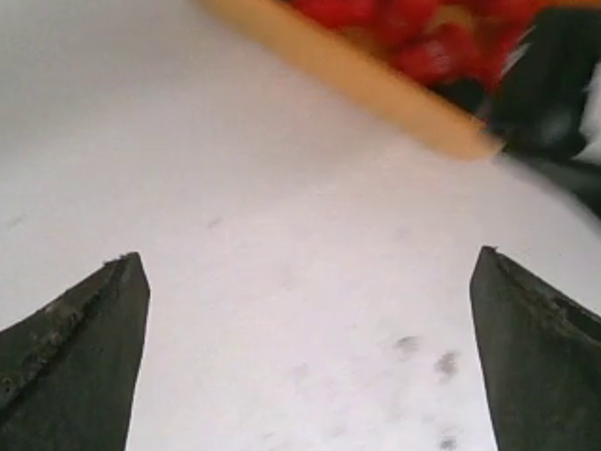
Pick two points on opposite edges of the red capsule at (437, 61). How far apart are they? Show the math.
True span: about 2.9 cm
Opposite edges: (428, 35), (444, 82)
Span in pixels = sqrt((444 - 428)^2 + (82 - 35)^2) = 50 px
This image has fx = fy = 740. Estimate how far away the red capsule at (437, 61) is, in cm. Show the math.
Distance from the camera = focal length * true span / span in pixels = 740 * 2.9 / 50 = 42.9 cm
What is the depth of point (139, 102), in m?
0.407
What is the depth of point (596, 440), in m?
0.084
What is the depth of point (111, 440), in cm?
12.3
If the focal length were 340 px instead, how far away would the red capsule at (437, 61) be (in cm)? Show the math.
Distance from the camera = focal length * true span / span in pixels = 340 * 2.9 / 50 = 19.7 cm
